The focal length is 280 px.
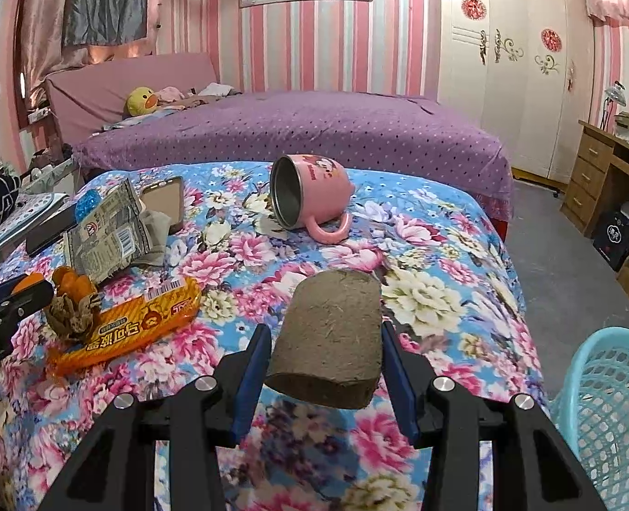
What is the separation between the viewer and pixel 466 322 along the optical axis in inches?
7.26

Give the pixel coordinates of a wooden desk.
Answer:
(620, 166)

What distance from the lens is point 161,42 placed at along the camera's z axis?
172.9 cm

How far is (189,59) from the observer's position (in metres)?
2.112

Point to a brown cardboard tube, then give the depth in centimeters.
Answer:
(328, 336), 11.5 centimeters

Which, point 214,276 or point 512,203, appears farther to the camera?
point 512,203

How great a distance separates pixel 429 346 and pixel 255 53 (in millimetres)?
3172

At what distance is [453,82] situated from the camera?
172.0cm

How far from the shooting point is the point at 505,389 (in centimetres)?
13.9

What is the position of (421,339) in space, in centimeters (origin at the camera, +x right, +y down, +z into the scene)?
(7.5, 5.9, 18.4)

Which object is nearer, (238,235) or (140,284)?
(140,284)

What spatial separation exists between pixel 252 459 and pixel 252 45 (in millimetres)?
3249

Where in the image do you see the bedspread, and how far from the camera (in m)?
(436, 290), 0.211 m

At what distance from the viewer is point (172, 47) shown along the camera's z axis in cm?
190.6

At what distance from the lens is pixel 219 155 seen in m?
0.992

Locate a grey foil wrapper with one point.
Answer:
(105, 237)

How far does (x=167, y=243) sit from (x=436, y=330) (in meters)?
0.284

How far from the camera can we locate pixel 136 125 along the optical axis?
125.9 cm

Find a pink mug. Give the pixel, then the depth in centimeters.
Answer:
(312,189), 26.5 centimeters

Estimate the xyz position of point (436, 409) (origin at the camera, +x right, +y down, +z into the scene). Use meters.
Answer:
(0.033, 0.042, 0.064)

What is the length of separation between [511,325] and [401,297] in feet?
0.320

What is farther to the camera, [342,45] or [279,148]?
[342,45]

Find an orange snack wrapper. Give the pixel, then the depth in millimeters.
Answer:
(133, 332), 185 millimeters
